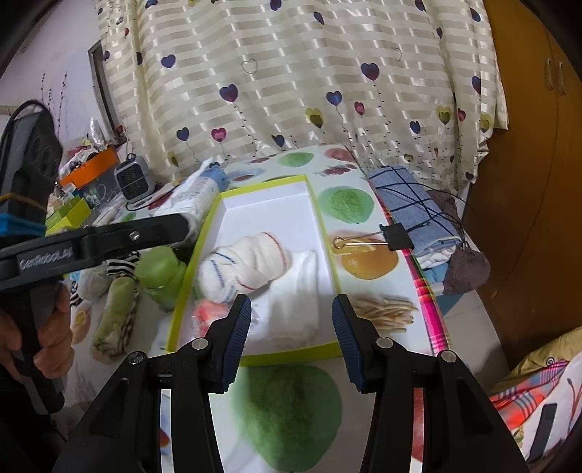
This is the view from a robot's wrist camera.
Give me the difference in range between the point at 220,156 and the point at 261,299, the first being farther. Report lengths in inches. 18.5 inches.
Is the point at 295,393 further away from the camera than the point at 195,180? No.
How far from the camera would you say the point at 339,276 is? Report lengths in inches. 9.0 inches.
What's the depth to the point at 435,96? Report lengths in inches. 20.5 inches.
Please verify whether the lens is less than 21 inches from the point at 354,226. Yes.
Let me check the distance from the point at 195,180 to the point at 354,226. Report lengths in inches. 9.9 inches.
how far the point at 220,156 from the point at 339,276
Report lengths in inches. 24.8 inches.
